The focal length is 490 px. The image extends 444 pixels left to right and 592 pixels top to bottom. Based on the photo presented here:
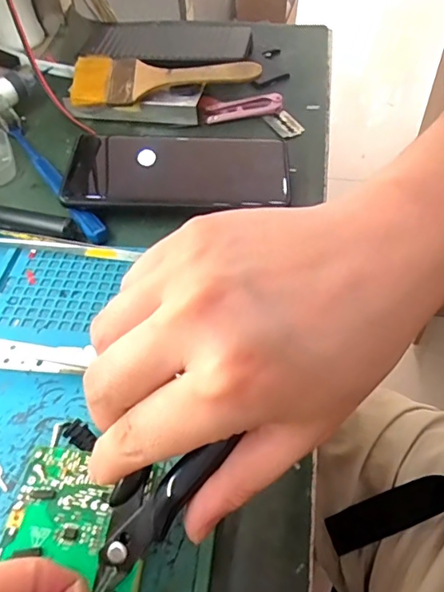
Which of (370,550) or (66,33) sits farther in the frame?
(66,33)

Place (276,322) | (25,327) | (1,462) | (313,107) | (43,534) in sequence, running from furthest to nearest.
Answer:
(313,107)
(25,327)
(1,462)
(43,534)
(276,322)

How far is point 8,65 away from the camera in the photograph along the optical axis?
506 mm

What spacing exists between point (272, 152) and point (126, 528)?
279mm

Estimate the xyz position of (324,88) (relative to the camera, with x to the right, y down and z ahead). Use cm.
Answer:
(9.6, -19.5, 44.5)

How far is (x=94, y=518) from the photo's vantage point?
206 mm

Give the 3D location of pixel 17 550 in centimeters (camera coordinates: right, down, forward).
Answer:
(-8.1, 10.1, 19.9)

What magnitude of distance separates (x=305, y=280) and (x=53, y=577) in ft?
0.431

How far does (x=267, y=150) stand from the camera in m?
0.370

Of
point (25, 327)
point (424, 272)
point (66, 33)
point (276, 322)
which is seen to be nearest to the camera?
point (276, 322)

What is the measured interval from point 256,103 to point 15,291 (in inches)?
10.18

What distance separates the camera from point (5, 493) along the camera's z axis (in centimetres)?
24.3

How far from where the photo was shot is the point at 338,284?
6.16 inches

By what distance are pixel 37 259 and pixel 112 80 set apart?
0.184m

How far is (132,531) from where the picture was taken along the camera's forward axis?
18.9 centimetres

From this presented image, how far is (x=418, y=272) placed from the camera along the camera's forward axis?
16.6cm

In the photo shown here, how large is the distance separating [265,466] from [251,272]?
73 mm

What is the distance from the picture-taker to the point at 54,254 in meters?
0.336

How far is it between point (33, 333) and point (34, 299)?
0.088ft

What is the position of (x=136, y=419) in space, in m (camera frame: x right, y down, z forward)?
(-0.028, 0.040, 0.160)

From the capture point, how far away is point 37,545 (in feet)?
0.656

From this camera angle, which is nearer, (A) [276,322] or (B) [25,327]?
(A) [276,322]

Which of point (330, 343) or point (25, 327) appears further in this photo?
point (25, 327)
